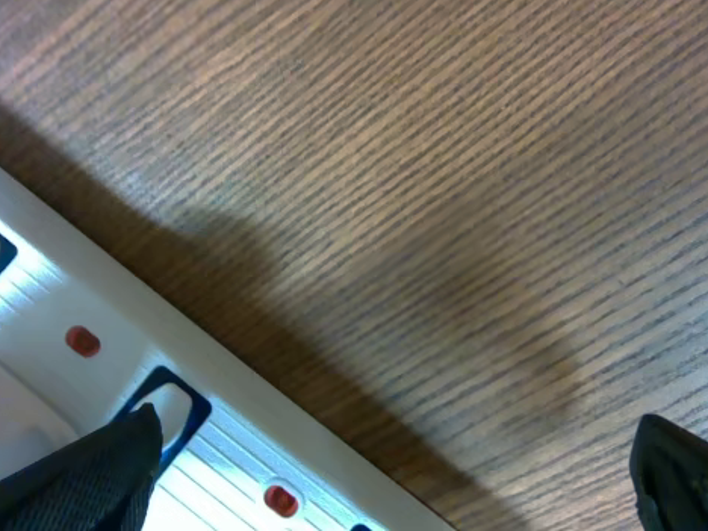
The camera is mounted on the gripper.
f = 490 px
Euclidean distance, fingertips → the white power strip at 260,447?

3.0 cm

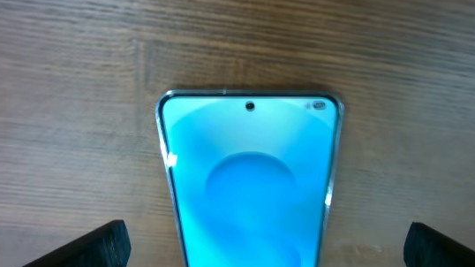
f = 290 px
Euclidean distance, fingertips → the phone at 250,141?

4.0 cm

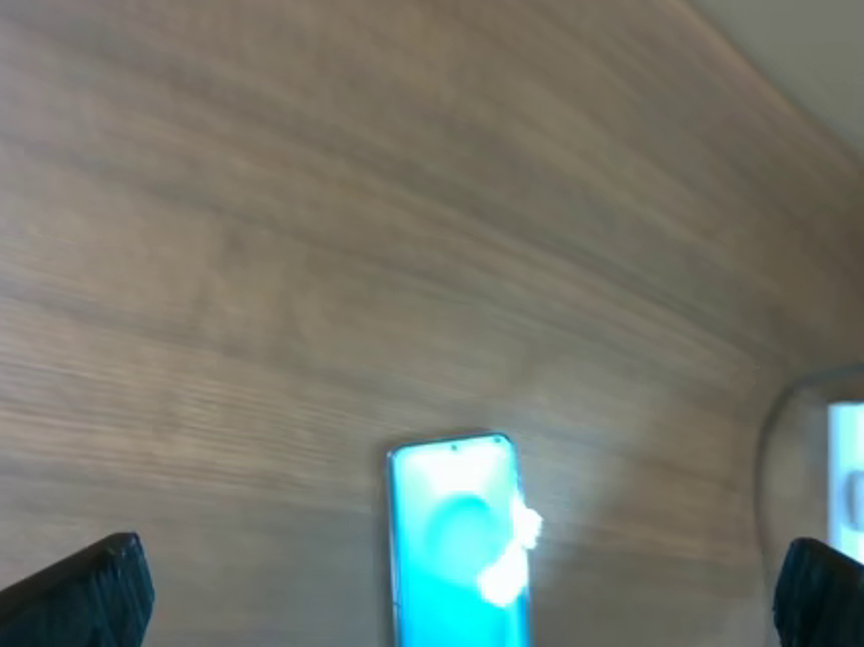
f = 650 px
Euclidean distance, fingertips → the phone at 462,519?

21.7 cm

